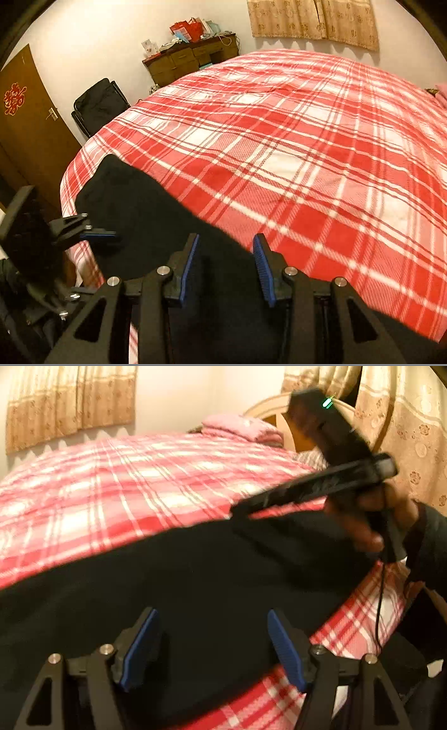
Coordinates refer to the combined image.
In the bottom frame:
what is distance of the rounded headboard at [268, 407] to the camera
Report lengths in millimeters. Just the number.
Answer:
1372
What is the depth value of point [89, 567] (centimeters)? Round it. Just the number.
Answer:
15
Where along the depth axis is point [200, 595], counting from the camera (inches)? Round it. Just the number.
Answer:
6
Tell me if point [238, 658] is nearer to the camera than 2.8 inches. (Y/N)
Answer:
N
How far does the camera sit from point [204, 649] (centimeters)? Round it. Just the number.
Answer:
12
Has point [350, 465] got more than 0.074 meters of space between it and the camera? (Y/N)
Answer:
Y
